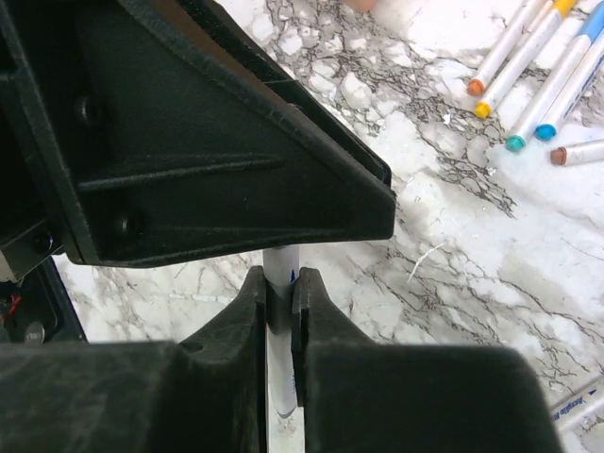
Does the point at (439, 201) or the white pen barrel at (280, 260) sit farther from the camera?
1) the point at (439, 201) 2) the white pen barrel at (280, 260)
1
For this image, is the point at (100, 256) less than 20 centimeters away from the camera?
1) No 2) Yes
2
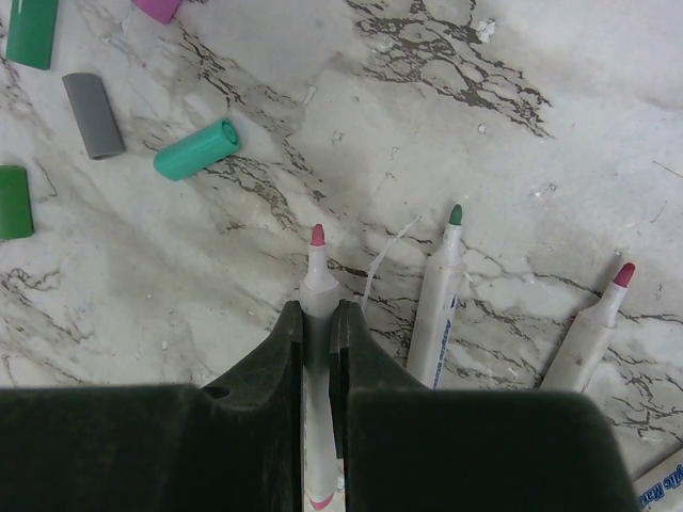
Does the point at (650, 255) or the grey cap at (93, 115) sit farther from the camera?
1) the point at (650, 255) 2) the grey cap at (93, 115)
2
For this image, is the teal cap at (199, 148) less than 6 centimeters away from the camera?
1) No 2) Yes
1
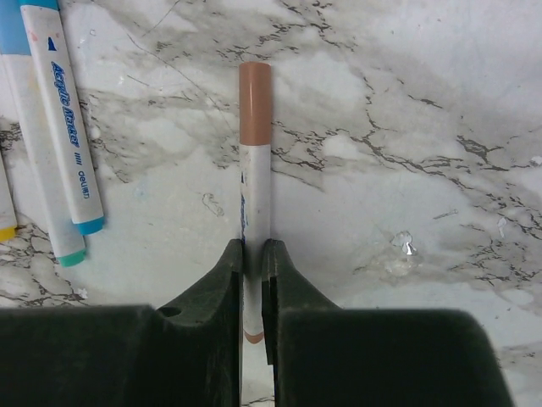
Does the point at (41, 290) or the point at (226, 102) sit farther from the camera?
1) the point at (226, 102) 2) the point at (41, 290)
2
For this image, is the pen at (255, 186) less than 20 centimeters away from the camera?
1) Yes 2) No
1
